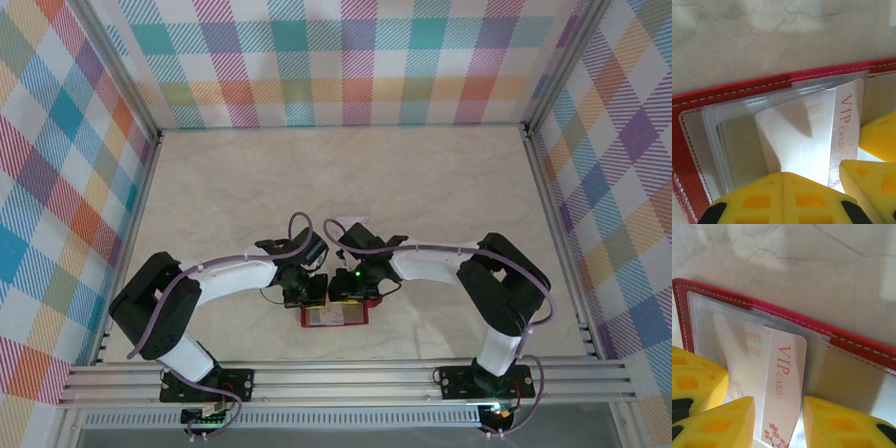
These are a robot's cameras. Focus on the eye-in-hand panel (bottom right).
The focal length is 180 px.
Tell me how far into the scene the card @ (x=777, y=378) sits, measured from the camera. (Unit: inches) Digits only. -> 3.7
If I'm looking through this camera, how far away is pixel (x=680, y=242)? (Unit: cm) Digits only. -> 10.3
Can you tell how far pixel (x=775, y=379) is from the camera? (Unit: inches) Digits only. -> 3.7
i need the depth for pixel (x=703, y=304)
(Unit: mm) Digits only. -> 102
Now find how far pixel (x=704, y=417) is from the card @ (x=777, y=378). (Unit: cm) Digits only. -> 3.8
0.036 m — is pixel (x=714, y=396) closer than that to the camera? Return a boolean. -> False
